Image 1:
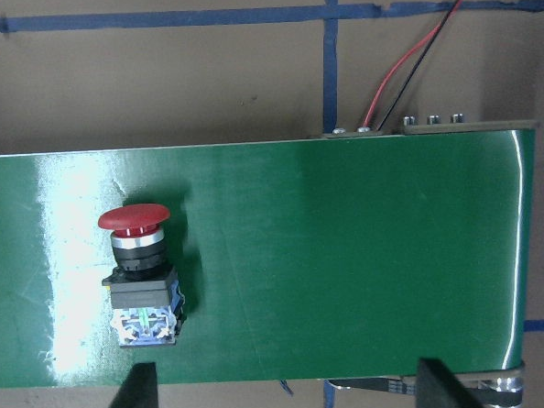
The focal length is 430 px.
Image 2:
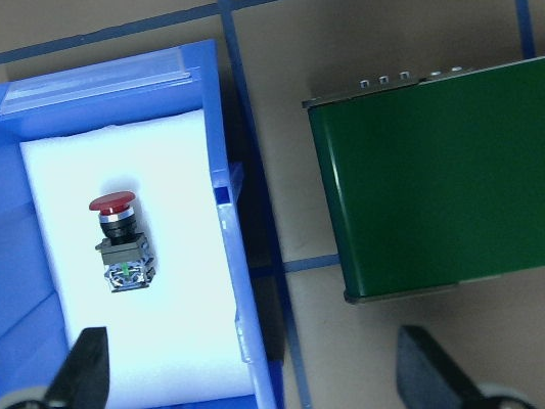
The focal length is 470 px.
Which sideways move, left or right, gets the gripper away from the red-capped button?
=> Right
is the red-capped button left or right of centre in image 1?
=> Left
